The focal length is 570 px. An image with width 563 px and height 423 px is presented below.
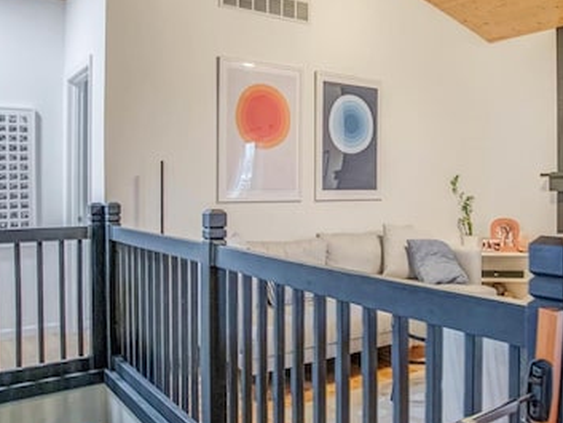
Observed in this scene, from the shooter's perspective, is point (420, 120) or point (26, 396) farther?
point (420, 120)

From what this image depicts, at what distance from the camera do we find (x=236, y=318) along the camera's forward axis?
2184 millimetres

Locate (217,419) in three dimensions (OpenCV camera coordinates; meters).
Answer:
(-0.24, 0.82, 2.30)

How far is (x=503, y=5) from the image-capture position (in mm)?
4919

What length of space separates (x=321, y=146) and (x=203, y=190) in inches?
42.7

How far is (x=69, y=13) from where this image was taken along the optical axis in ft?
15.8

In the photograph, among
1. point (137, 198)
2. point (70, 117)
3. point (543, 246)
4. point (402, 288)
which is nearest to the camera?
point (543, 246)

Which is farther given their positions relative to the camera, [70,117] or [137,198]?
[70,117]

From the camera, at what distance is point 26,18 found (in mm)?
4829

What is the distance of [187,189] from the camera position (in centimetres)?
414

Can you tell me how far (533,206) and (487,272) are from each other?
96 centimetres

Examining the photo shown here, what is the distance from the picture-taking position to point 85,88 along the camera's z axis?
15.6ft

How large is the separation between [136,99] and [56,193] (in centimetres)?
142

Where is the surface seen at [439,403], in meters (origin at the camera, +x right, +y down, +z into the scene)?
(0.37, 0.45, 1.31)

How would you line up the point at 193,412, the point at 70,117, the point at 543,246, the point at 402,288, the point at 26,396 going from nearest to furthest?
1. the point at 543,246
2. the point at 402,288
3. the point at 193,412
4. the point at 26,396
5. the point at 70,117

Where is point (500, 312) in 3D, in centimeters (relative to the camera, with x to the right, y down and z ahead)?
(45, 21, 112)

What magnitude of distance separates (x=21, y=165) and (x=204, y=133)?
5.29ft

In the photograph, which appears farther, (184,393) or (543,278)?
(184,393)

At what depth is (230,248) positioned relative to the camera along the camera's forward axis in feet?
7.16

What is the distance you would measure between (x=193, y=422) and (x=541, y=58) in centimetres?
475

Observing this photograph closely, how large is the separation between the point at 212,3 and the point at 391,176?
2076 millimetres

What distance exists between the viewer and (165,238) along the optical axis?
2686 millimetres

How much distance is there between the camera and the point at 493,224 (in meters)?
5.41
